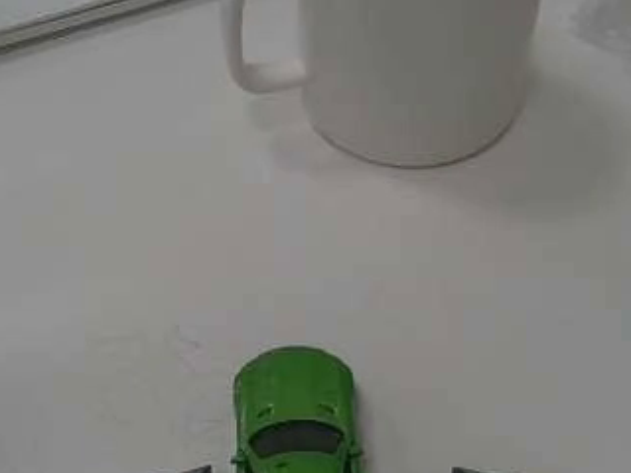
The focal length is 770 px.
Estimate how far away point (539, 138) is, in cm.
31.3
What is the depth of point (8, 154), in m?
0.32
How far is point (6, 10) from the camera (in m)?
0.35
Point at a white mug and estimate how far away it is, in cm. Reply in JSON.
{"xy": [409, 71], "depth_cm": 26.9}
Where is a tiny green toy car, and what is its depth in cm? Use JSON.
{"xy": [298, 456], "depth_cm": 21.2}
